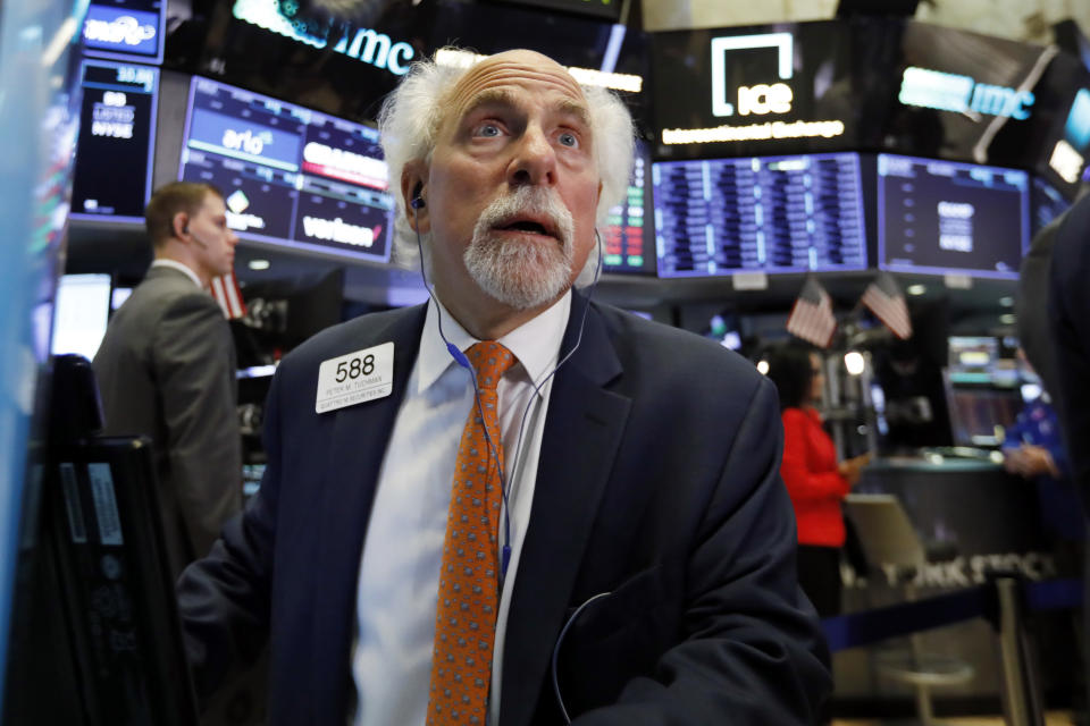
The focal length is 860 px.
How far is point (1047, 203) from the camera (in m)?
5.141
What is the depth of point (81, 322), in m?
3.373
